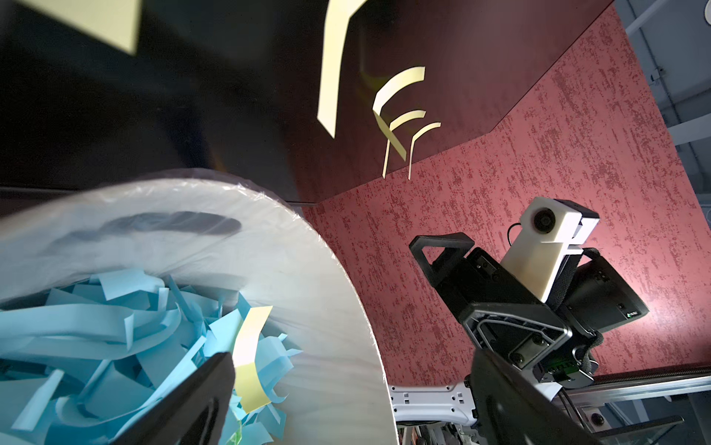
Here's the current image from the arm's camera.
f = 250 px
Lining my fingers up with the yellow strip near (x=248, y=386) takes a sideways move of 8 cm to the left.
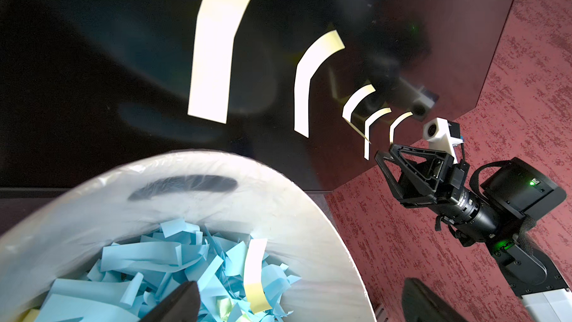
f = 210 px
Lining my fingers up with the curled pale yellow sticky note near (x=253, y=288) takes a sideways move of 5 cm to the left.
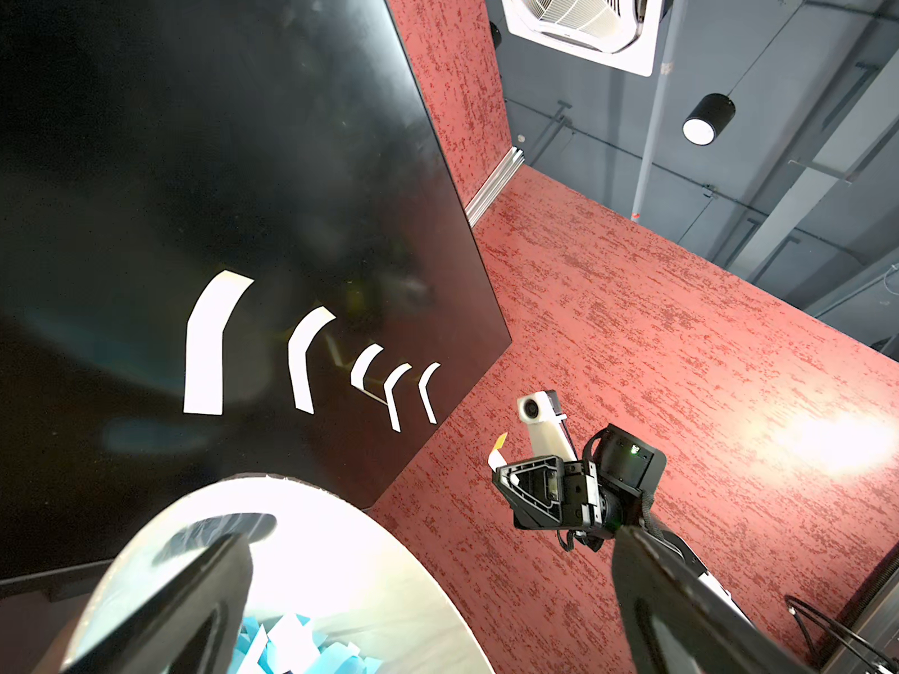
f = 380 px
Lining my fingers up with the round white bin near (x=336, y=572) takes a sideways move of 8 cm to the left.
